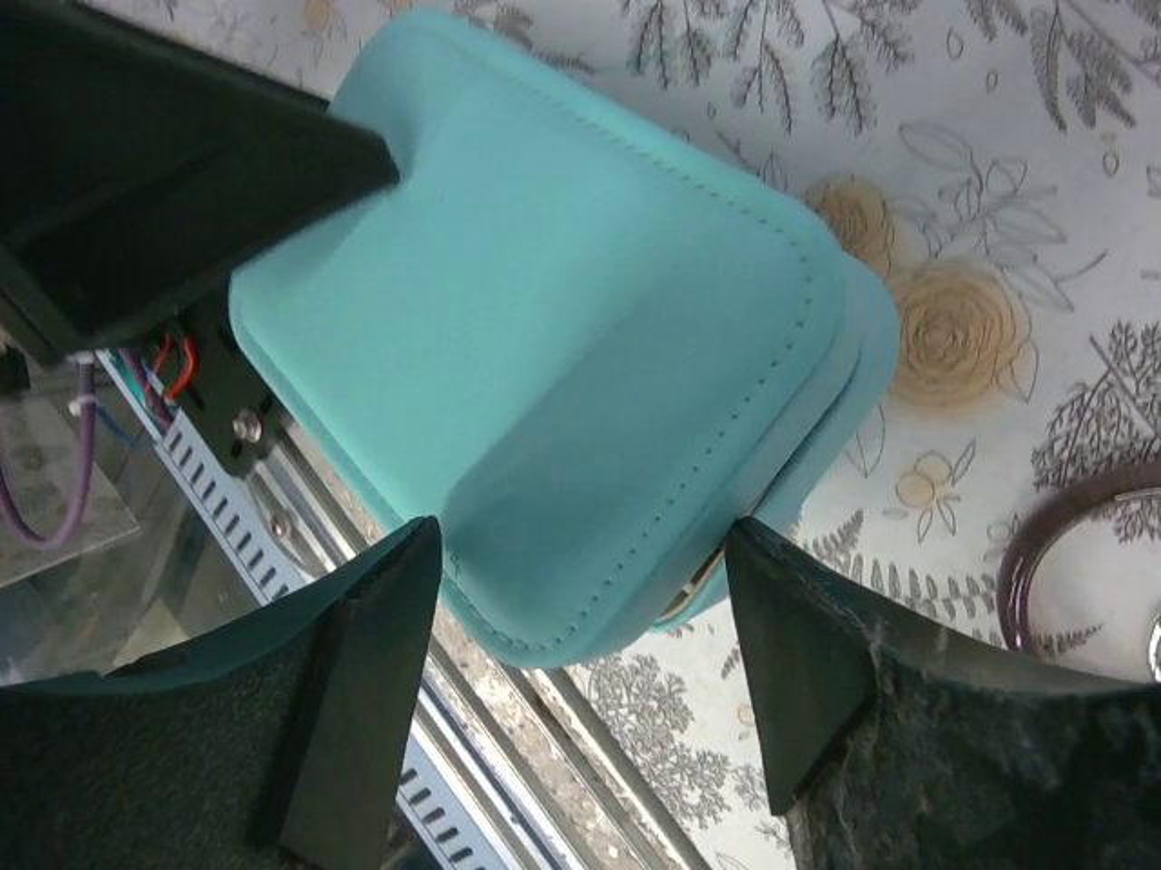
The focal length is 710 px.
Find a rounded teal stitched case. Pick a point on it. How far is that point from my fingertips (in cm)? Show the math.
Where the fingertips would meet: pixel (583, 532), depth ≈ 14.9 cm
Rounded teal stitched case: pixel (566, 345), depth ≈ 14.5 cm
Forward = object depth − fingertip depth = 14.5 − 14.9 = -0.4 cm
Right of the fingertips ≈ -0.3 cm
Down from the fingertips ≈ -3.9 cm
Total distance = √(forward² + right² + down²) = √((-0.4)² + (-0.3)² + (-3.9)²) = 3.9 cm
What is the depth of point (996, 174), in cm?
17.9
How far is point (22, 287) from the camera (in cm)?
13.5
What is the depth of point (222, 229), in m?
0.15
